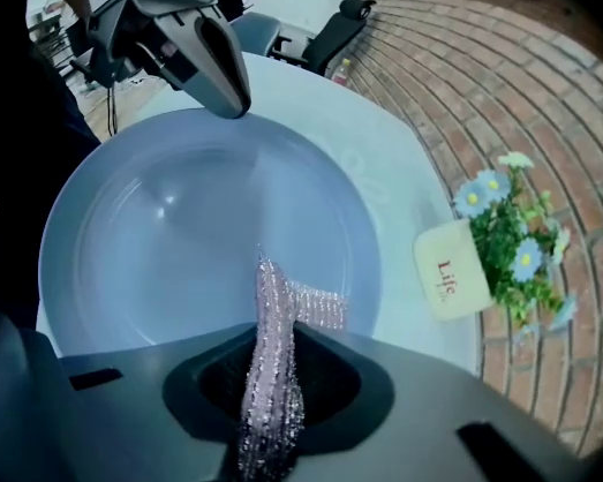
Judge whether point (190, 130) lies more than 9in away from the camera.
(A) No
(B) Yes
A
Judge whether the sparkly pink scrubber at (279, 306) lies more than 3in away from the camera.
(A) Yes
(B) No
A
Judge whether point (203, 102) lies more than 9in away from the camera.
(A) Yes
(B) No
B
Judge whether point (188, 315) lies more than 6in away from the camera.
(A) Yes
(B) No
B
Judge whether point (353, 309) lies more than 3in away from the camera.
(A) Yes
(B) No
A
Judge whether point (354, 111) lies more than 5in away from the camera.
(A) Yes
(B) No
A
